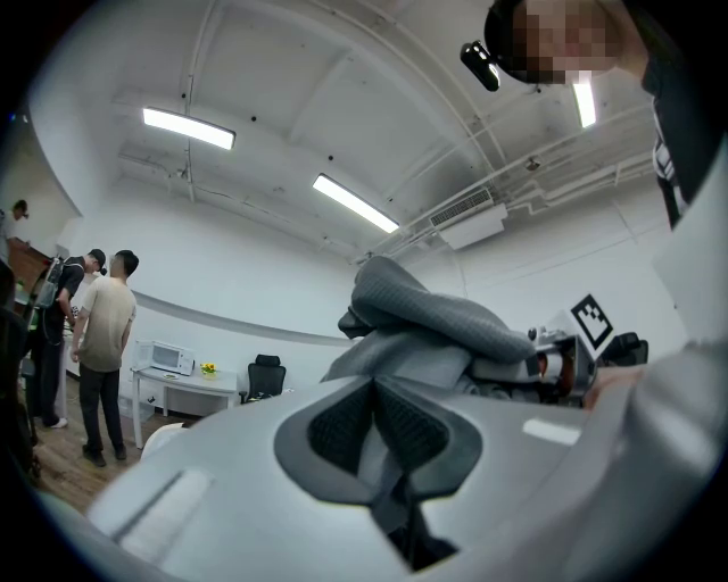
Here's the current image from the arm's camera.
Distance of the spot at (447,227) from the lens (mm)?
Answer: 2189 mm or so.
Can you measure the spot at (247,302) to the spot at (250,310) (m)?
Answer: 0.124 m
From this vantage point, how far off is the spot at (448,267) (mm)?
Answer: Its depth is about 2813 mm.
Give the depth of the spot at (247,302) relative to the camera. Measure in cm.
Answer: The spot at (247,302) sits about 214.1 cm away.
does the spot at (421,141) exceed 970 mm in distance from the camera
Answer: Yes
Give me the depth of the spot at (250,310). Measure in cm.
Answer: Looks like 214.8 cm.
